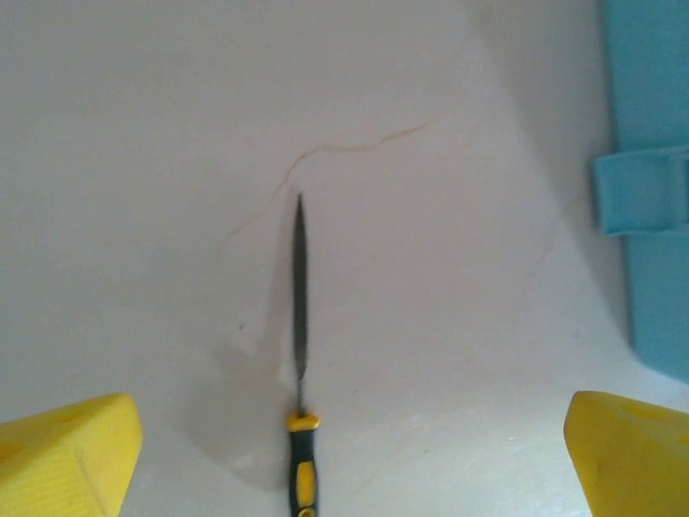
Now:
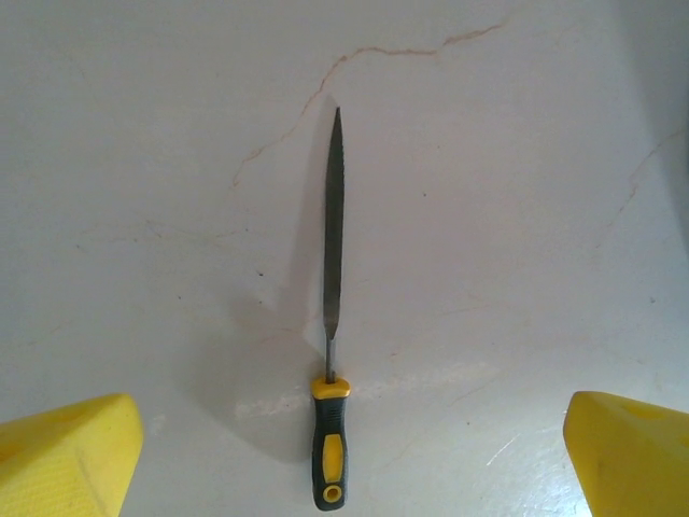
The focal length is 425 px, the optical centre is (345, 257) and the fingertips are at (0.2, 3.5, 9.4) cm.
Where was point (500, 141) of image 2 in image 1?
[433, 213]
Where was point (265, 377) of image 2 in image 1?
[246, 415]
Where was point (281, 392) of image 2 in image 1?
[260, 428]
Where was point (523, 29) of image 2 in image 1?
[443, 128]
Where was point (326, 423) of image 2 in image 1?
[299, 453]
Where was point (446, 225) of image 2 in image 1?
[393, 281]
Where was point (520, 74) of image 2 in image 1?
[444, 161]
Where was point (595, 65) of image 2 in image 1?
[504, 151]
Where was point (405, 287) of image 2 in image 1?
[362, 333]
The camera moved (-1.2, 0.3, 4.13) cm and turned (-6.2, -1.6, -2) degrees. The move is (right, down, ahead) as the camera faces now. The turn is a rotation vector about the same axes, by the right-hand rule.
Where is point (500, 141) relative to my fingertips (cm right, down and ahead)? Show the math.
In image 1: (433, 213)
Lens distortion: small
Corrected for the turn = (433, 213) rotated by (6.2, 1.6, 2) degrees = (449, 169)
Parallax in x = 449 - 500 = -51 px
Pixels from centre = 449 - 345 = 104 px
Depth = (focal length * move right - pixels from centre * move ahead) / parallax = (425 * (-1.2) - 104 * 4.13) / (-51) = (-510 - 429.52) / (-51) = -939.52 / (-51) = 18.4 cm
Right of the camera = (x - centre x) * depth / focal length = (500 - 345) * 18.4 / 425 = 6.7 cm
Down from the camera = (y - centre y) * depth / focal length = (141 - 257) * 18.4 / 425 = -5.0 cm
Offset = (right, down, depth) - fingertips = (6.7, -5.0, 18.4) - (0.2, 3.5, 9.4) = (6.5, -8.5, 9.0) cm
Between the fingers? no
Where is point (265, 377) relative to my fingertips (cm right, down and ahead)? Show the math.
In image 1: (246, 415)
Lens distortion: small
Corrected for the turn = (246, 415) rotated by (6.2, 1.6, 2) degrees = (257, 361)
Parallax in y = 361 - 377 = -16 px
Pixels from centre = 361 - 257 = 104 px
Depth = (focal length * move down - pixels from centre * move ahead) / parallax = (425 * 0.3 - 104 * 4.13) / (-16) = (127.5 - 429.52) / (-16) = -302.02 / (-16) = 18.9 cm
Right of the camera = (x - centre x) * depth / focal length = (265 - 345) * 18.9 / 425 = -3.6 cm
Down from the camera = (y - centre y) * depth / focal length = (377 - 257) * 18.9 / 425 = 5.3 cm
Offset = (right, down, depth) - fingertips = (-3.6, 5.3, 18.9) - (0.2, 3.5, 9.4) = (-3.8, 1.8, 9.5) cm
Between the fingers? no
